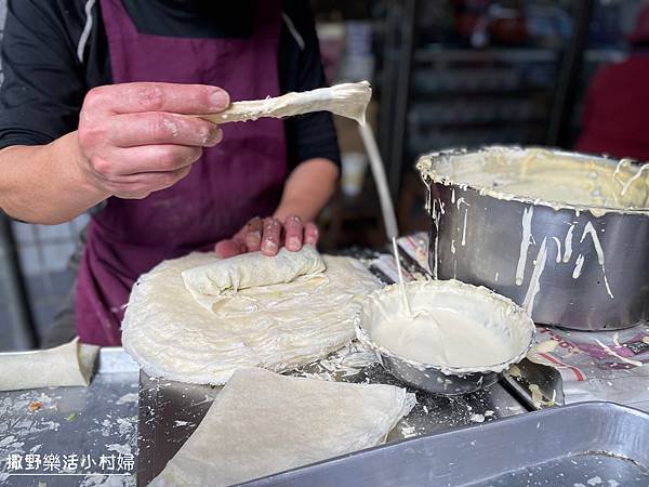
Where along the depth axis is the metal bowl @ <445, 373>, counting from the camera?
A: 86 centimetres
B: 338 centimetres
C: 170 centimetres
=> A
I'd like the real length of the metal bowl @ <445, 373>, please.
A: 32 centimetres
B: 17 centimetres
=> B
